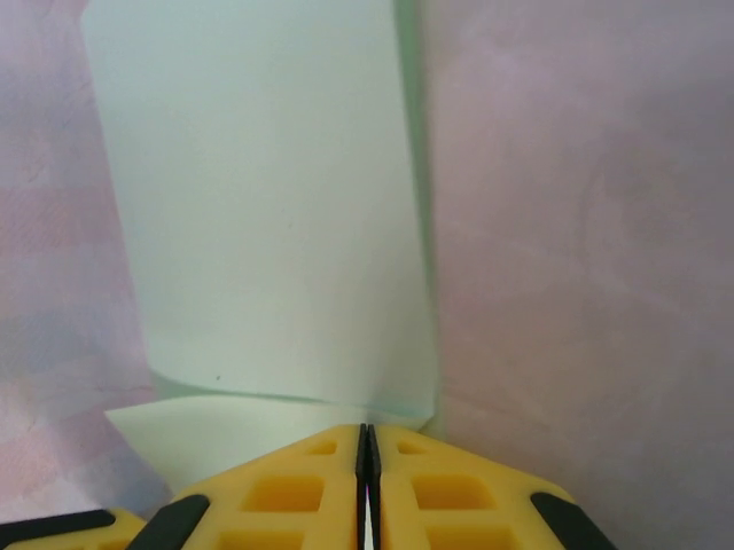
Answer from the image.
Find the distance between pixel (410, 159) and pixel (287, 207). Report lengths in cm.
3.1 cm
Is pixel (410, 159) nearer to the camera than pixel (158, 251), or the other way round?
pixel (410, 159)
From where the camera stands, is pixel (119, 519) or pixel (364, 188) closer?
pixel (364, 188)
